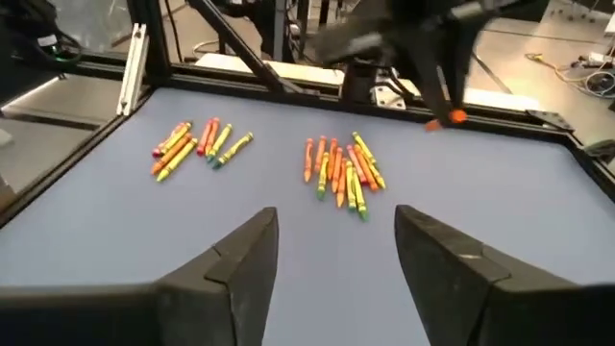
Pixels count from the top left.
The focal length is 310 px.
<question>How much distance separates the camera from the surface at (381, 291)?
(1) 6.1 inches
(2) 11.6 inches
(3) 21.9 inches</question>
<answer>(2) 11.6 inches</answer>
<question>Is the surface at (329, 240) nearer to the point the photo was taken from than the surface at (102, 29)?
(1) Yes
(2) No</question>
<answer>(1) Yes</answer>
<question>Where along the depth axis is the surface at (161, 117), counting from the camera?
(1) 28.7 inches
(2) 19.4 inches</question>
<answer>(2) 19.4 inches</answer>
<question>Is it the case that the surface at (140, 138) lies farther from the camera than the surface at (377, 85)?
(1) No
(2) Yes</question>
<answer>(1) No</answer>
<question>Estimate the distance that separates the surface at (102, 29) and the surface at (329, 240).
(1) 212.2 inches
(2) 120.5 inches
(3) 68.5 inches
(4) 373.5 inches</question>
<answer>(2) 120.5 inches</answer>
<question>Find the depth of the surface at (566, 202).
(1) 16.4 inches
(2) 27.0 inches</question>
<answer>(1) 16.4 inches</answer>
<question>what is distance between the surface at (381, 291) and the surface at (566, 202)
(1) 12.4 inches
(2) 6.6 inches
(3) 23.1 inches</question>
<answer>(1) 12.4 inches</answer>
